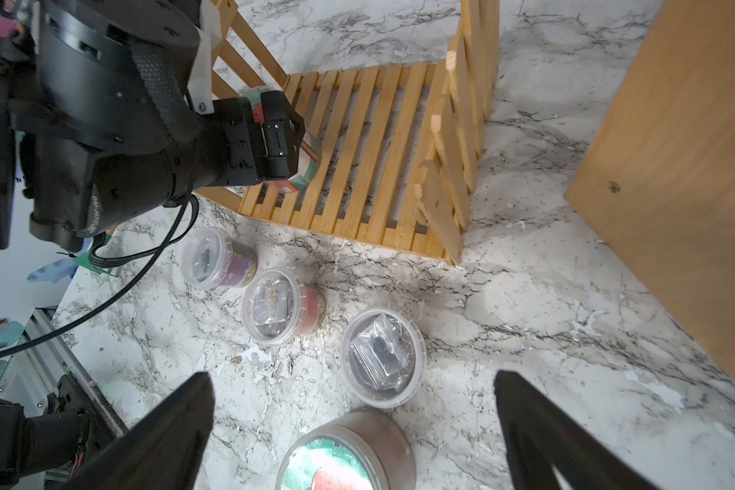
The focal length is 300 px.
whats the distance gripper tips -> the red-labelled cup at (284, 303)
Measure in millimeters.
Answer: 204 mm
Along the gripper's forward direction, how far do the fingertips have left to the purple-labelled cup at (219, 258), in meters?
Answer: 0.218 m
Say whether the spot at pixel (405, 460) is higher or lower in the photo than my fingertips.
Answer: Lower
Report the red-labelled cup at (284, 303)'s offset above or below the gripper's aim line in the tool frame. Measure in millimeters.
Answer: 106 mm down
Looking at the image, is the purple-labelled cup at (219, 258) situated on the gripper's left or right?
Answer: Left
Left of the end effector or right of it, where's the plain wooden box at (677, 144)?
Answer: Right
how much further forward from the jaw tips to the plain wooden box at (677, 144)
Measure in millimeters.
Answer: 78 mm
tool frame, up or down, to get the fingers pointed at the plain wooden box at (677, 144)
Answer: Up
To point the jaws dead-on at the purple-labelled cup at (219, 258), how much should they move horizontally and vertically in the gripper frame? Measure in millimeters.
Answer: 145 mm to the left; 94 mm down
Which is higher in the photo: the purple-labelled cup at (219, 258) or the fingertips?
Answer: The purple-labelled cup at (219, 258)
